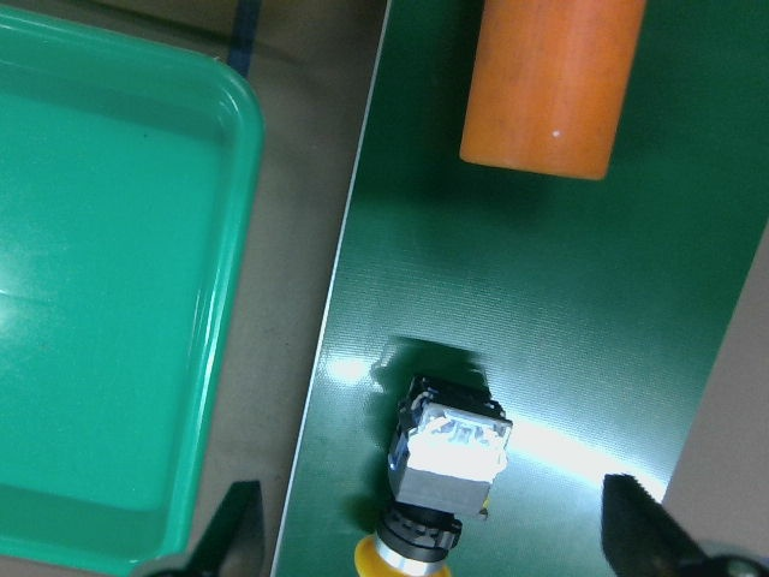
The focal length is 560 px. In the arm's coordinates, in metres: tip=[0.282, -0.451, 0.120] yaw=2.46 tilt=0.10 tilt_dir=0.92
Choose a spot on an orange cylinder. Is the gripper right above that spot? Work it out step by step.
Orange cylinder: at (554, 59)
Where the gripper would land: (422, 445)
Offset right in the image ≈ 0.034 m
Offset up in the image ≈ 0.119 m
Image right, in the arm's axes = (cos(yaw), sin(yaw)) = (cos(2.46), sin(2.46)) = (-0.777, 0.630)
Image up, in the arm's axes = (-sin(yaw), cos(yaw)) = (-0.630, -0.777)
Move = offset right * image right + offset up * image up = 0.034 * (-0.777, 0.630) + 0.119 * (-0.630, -0.777) = (-0.101, -0.071) m
New position = tip + move = (0.282, -0.451) + (-0.101, -0.071) = (0.181, -0.522) m
Length of the move = sqrt((-0.101)^2 + (-0.071)^2) = 0.123 m
Lined up (within 0.02 m)? 0.123 >= 0.02, so no
